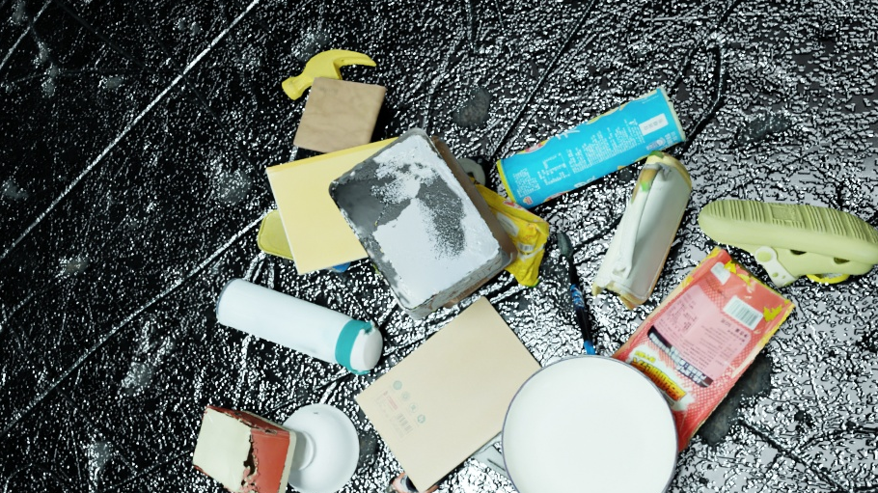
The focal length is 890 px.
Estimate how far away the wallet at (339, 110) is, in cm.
117.1
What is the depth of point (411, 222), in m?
0.954
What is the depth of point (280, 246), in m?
1.127
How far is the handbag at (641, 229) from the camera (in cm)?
95.7
